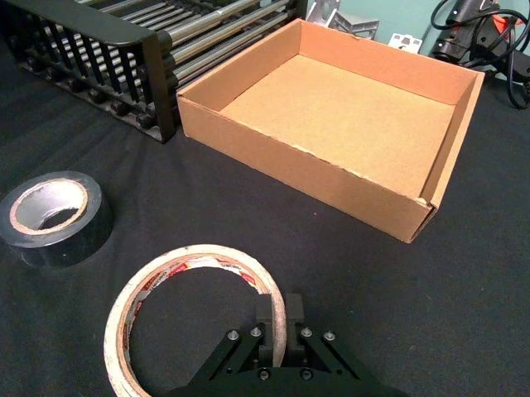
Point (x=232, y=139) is 21 millimeters above the work surface.
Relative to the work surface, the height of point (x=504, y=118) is 0 millimeters.
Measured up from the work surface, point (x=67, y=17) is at 88 millimeters.
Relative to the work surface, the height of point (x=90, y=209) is 24 millimeters.
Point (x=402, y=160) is 0 millimeters above the work surface.
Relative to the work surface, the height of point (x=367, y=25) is 28 millimeters.
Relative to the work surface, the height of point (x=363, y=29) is 24 millimeters.
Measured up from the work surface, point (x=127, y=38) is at 88 millimeters.
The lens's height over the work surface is 180 millimeters.
